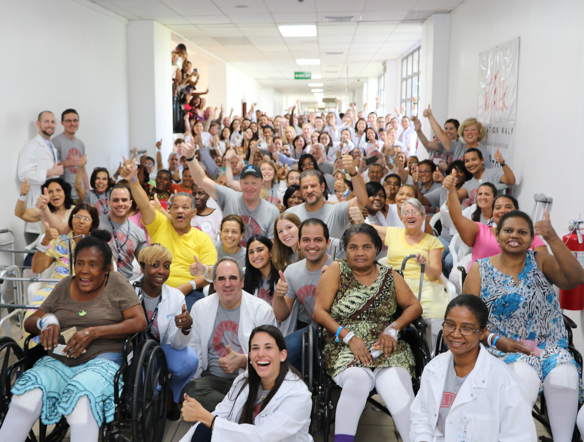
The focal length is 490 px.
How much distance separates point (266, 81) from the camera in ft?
65.4

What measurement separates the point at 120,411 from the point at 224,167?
5043mm

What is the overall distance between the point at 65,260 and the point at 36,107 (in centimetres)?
267

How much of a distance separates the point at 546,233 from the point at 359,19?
6304 mm

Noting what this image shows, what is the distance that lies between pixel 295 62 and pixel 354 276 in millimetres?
11879

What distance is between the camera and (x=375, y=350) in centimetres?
258

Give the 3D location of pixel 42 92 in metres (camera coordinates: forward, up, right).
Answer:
(5.48, 1.43, -2.78)

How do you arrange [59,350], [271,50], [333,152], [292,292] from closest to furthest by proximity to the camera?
1. [59,350]
2. [292,292]
3. [333,152]
4. [271,50]

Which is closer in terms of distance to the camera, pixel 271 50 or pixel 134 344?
pixel 134 344

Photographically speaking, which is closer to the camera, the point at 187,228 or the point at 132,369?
the point at 132,369

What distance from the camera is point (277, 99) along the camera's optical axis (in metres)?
26.4

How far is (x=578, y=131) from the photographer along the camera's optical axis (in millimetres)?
3518

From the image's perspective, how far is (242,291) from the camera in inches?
116

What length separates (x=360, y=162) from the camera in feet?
21.4

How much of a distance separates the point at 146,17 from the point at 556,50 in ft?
19.9

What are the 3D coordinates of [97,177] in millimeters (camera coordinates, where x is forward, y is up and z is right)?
(4797, 427, -1899)

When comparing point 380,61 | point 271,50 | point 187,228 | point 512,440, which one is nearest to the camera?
point 512,440

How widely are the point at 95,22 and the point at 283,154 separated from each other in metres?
3.22

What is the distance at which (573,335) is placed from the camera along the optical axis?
3.51 meters

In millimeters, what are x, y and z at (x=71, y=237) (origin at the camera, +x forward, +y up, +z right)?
(3273, -110, -1472)

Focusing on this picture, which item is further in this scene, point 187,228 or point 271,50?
point 271,50

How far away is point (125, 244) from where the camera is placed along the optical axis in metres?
3.78

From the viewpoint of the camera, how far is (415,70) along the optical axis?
11.3m
